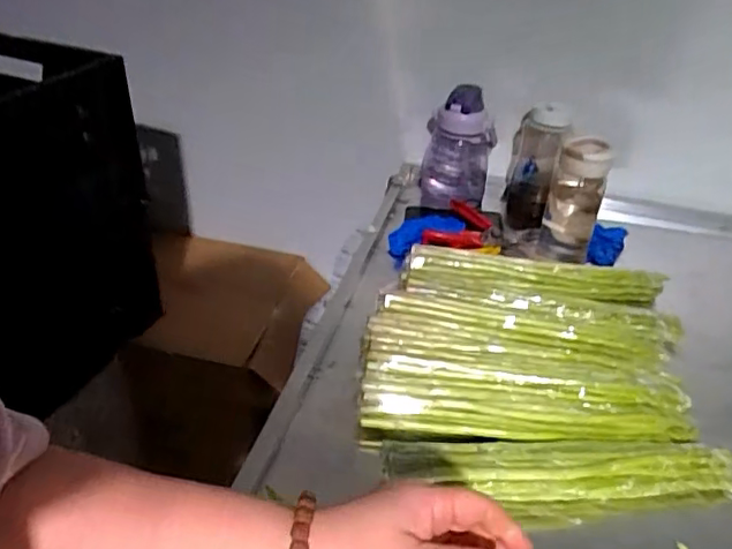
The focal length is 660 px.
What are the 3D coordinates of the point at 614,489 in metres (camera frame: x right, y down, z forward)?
(0.250, 0.216, 0.656)

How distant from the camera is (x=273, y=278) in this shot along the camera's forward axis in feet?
4.45

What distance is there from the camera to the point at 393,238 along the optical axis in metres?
1.02

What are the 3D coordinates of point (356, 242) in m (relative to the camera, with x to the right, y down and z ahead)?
(-0.015, -0.051, 1.051)

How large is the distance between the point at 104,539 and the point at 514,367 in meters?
0.51

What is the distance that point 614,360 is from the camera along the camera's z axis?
784mm

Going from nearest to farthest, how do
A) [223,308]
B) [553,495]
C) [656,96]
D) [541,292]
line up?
[553,495]
[541,292]
[656,96]
[223,308]

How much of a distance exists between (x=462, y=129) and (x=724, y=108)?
0.50m

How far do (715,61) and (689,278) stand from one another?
36.7 cm

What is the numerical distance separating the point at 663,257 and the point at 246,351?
79.5cm

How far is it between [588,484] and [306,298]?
788 mm

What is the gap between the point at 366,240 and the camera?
104.2 centimetres

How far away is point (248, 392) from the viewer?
1081 millimetres

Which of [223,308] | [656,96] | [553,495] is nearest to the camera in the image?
[553,495]

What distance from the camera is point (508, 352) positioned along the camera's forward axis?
778 millimetres

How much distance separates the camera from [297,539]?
348 mm

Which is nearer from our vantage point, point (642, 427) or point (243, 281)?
point (642, 427)

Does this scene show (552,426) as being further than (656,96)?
No

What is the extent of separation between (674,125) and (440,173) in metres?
0.45

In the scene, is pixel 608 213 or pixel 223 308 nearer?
pixel 608 213

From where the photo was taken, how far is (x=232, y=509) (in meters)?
0.36

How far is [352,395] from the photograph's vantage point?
73.5 cm

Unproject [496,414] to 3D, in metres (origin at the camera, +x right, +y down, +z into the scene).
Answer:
(0.141, 0.151, 0.707)
